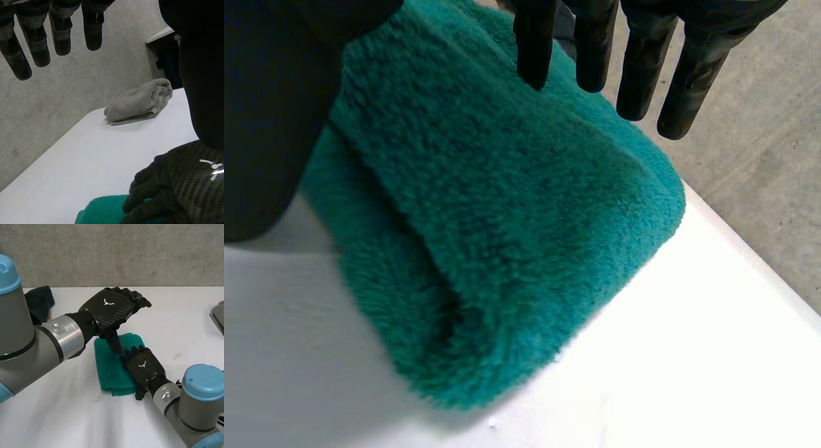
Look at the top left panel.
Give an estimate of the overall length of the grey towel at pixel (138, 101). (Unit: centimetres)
Approximately 24.0 centimeters.
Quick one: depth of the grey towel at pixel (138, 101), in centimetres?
Approximately 58.6 centimeters.
